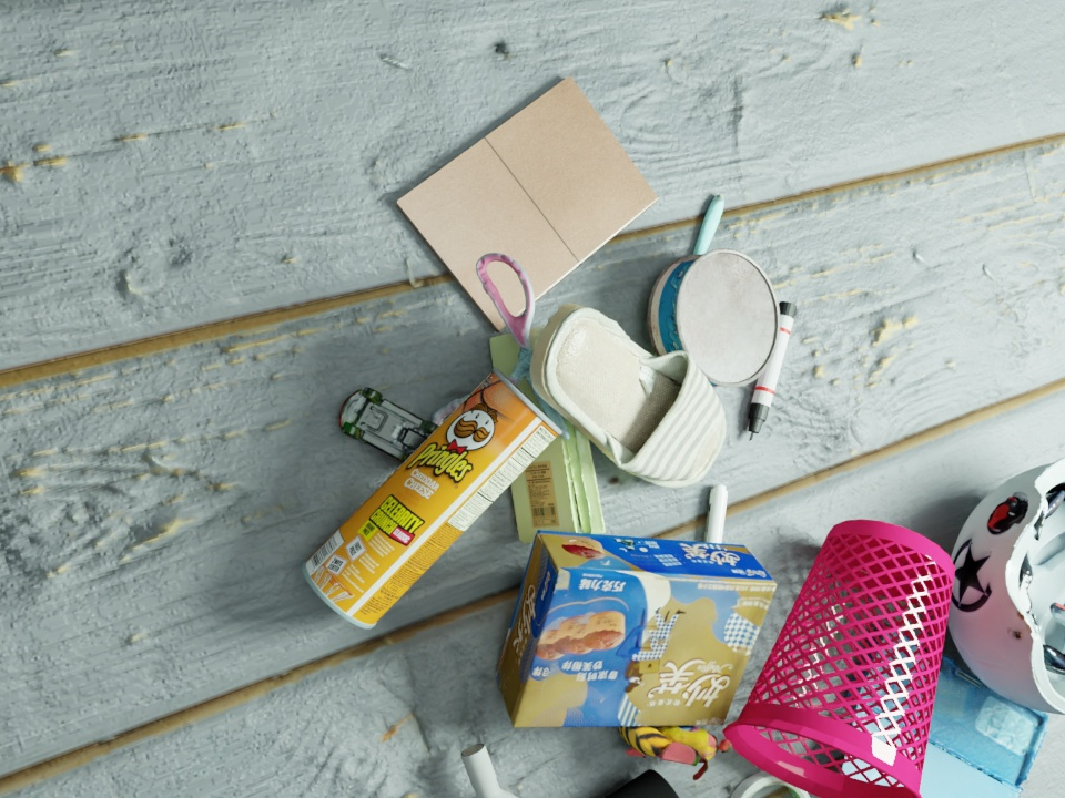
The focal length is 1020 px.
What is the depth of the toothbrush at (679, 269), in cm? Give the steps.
Edges: (710, 195), (662, 354)
True size across the view ≈ 16.1 cm
Apparent size = √((710 − 662)² + (354 − 195)²) = 166 px
Distance = focal length × true size ÷ apparent size = 1020 × 16.1 ÷ 166 = 98.9 cm
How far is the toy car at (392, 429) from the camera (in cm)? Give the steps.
Edges: (343, 401), (419, 445)
True size across the view ≈ 7.2 cm
Apparent size = √((419 − 343)² + (445 − 401)²) = 88 px
Distance = focal length × true size ÷ apparent size = 1020 × 7.2 ÷ 88 = 83.5 cm
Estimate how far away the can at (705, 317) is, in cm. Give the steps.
Edges: (717, 249), (717, 385)
True size across the view ≈ 12.9 cm
Apparent size = 385 − 249 = 136 px
Distance = focal length × true size ÷ apparent size = 1020 × 12.9 ÷ 136 = 96.8 cm
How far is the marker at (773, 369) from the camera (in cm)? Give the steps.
Edges: (789, 302), (751, 438)
True size across the view ≈ 14.0 cm
Apparent size = √((789 − 751)² + (438 − 302)²) = 141 px
Distance = focal length × true size ÷ apparent size = 1020 × 14.0 ÷ 141 = 101.3 cm
